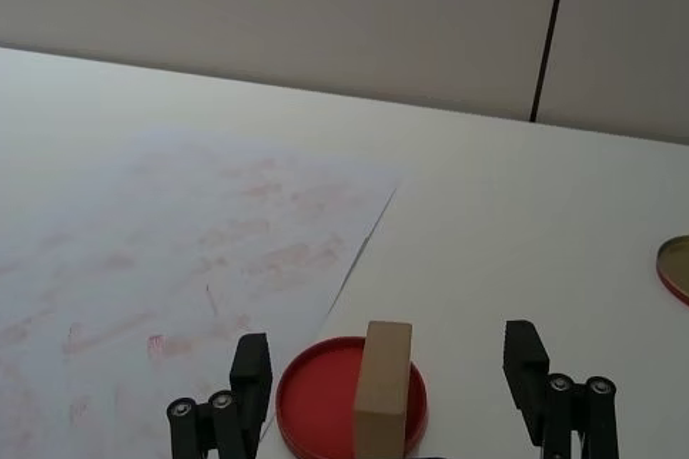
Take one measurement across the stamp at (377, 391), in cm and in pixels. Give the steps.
Physical size ≈ 1.8 cm
Endpoints: (356, 390), (406, 393)
Size in the image = sqrt((406 - 356)^2 + (393 - 390)^2) = 50 px
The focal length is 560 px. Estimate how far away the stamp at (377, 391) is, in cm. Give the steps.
Distance = focal length * physical size / size in the image = 560 * 1.8 / 50 = 20.2 cm
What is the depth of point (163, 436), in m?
0.23
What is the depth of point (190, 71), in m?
0.53
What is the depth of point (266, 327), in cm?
28.3
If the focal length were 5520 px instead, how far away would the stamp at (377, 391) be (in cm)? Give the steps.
Distance = focal length * physical size / size in the image = 5520 * 1.8 / 50 = 198.7 cm
